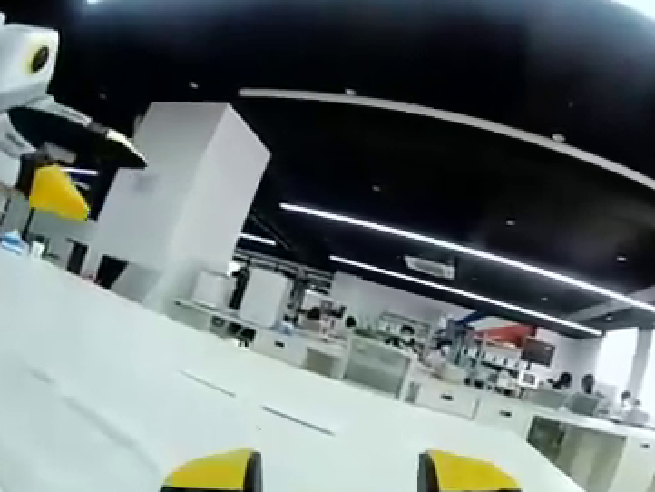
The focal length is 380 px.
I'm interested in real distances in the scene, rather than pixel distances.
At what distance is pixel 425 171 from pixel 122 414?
3.90m

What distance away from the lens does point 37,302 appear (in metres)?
0.64

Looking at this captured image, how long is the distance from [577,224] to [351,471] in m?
4.23

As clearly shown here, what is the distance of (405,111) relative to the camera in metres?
3.04

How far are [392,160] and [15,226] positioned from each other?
5.77m

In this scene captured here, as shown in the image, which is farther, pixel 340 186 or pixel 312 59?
pixel 340 186

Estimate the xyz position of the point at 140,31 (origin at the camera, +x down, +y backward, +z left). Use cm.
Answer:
(-208.2, -293.0, 175.9)

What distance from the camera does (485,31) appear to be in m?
2.15

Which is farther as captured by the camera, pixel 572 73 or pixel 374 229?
pixel 374 229

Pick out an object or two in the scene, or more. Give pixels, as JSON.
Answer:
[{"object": "white table", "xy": [11, 393]}]

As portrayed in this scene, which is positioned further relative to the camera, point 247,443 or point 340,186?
point 340,186

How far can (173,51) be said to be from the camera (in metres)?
3.16

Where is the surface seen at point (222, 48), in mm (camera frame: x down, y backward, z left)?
(-1788, -3030, 935)

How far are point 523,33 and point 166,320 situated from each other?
2599 millimetres

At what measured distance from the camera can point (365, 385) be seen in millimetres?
2290

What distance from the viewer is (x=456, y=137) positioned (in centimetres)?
325.1

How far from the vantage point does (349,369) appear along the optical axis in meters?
2.35

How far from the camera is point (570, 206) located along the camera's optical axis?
11.091ft
